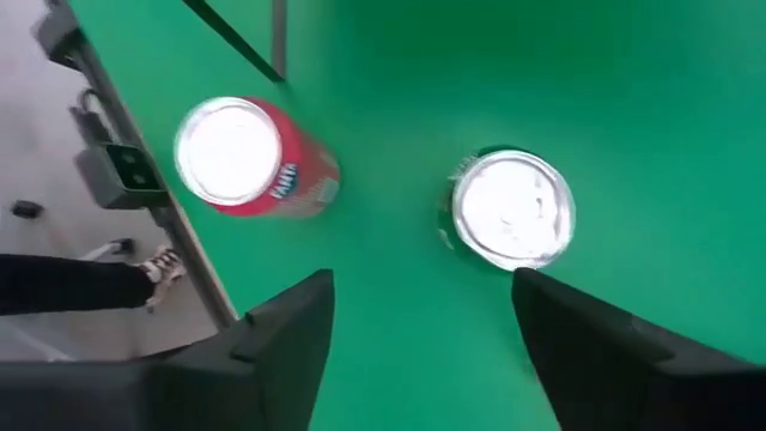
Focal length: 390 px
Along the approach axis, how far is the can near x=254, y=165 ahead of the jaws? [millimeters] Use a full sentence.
Along where the gripper points, the separation between its tips and the can near x=254, y=165 is 100 millimeters.
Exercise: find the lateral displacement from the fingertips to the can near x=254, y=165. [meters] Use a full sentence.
In the left-right direction, the can near x=254, y=165 is displaced from the claw by 0.078 meters left.
